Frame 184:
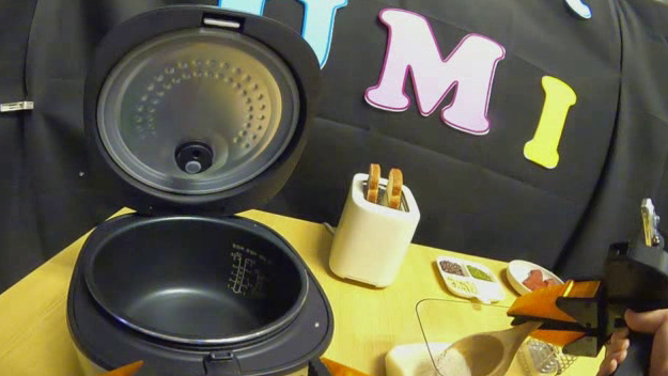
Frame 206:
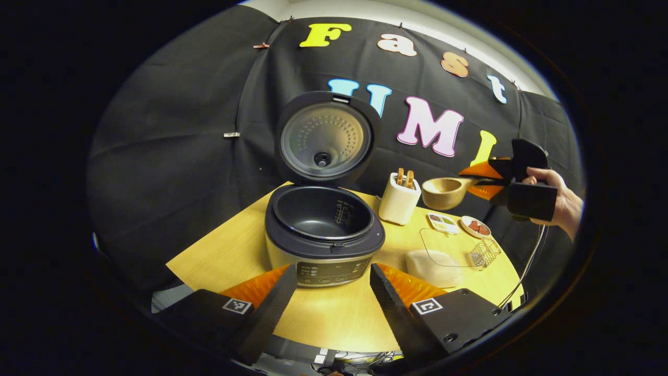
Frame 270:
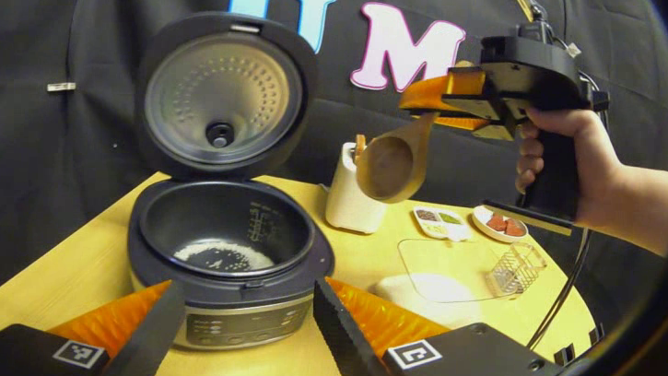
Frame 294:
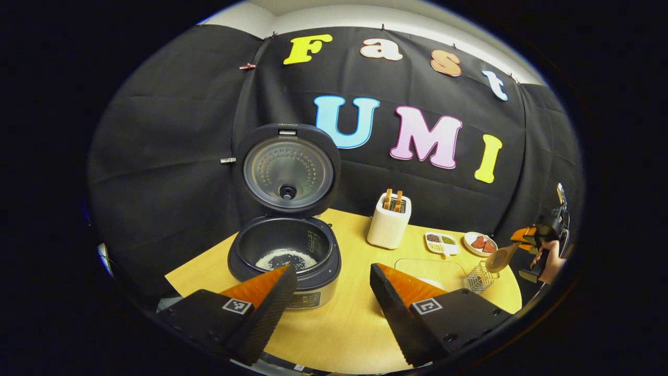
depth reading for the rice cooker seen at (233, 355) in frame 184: 203 millimeters
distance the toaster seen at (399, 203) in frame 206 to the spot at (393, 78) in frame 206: 724 millimeters
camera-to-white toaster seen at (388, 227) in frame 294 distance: 527 millimeters
